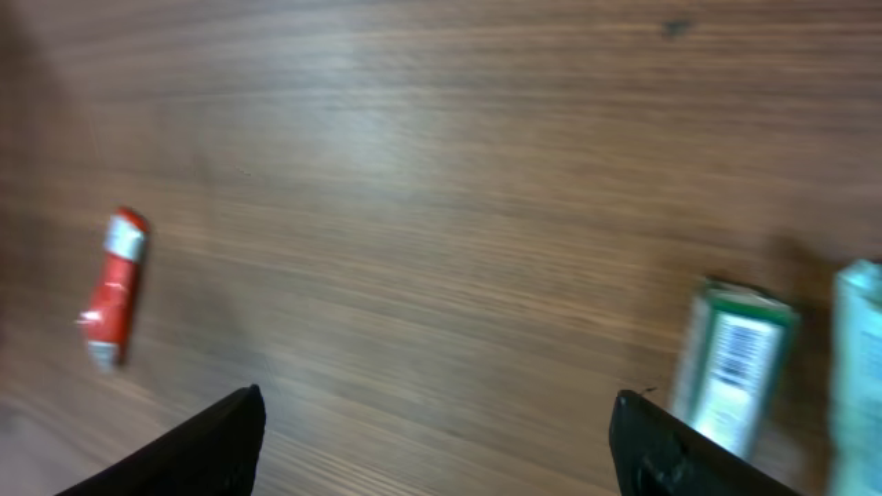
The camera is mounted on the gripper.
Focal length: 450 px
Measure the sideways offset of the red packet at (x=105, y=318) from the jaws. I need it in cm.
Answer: 26.6 cm to the left
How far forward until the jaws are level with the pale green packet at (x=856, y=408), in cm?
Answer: 4.8 cm
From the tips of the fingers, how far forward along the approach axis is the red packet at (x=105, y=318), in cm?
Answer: 22.4 cm
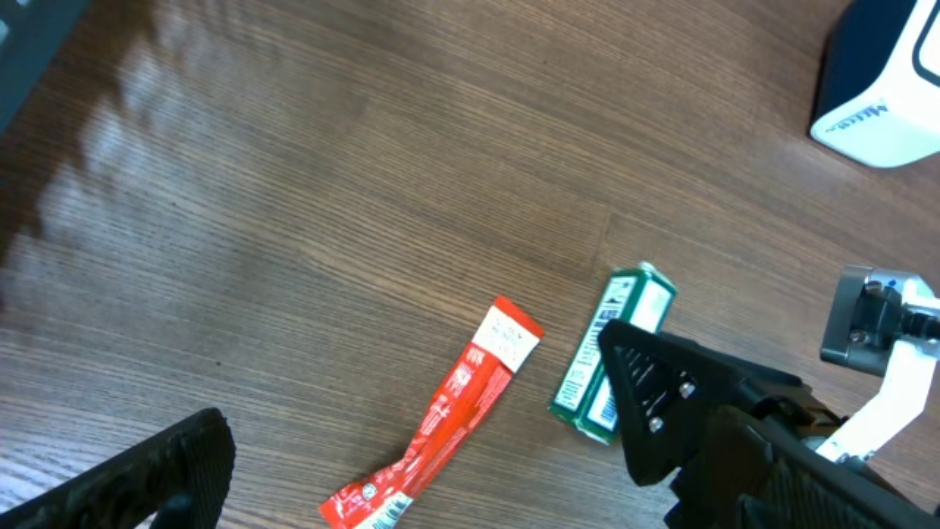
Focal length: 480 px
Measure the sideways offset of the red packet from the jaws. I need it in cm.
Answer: 5.1 cm to the left
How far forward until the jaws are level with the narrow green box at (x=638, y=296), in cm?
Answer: 16.1 cm
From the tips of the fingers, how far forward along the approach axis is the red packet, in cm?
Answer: 9.0 cm
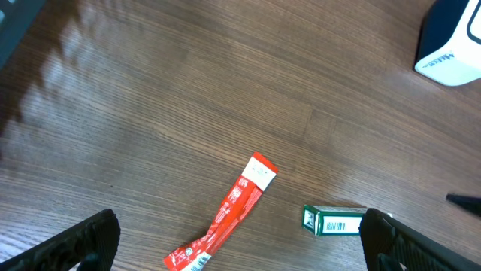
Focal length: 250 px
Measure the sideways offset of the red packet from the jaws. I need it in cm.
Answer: 5.1 cm to the left
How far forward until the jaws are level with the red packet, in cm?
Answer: 9.0 cm
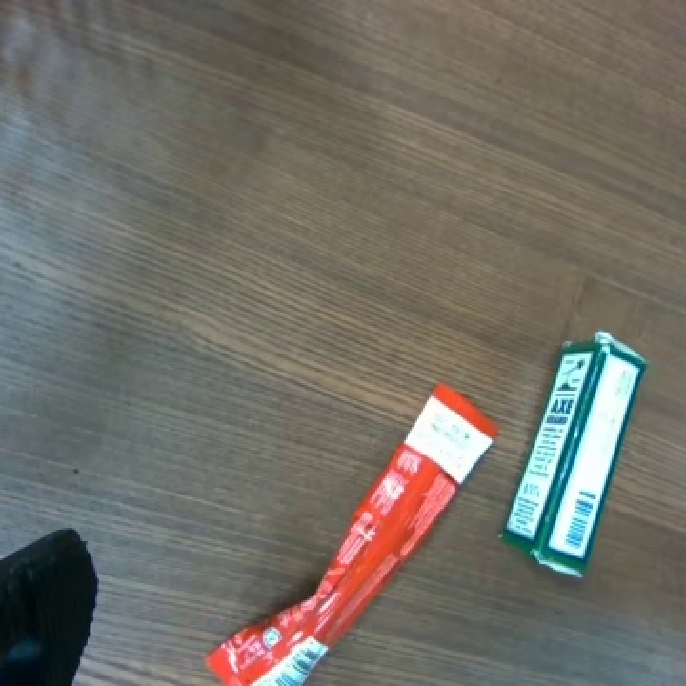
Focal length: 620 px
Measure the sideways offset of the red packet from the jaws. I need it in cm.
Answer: 5.1 cm to the left
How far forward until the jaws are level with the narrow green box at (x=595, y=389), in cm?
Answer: 15.7 cm
